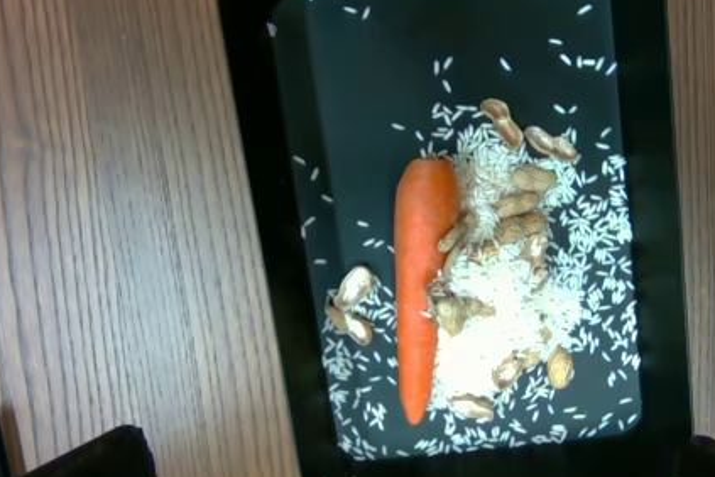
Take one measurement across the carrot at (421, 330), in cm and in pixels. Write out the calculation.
Real size ≈ 13.7 cm
Edges: (417, 423), (429, 160)
Size in the image = √((429 - 417)² + (423 - 160)²) = 263 px
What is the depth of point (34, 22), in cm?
27.9
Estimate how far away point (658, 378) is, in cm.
28.9
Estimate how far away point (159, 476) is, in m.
0.317
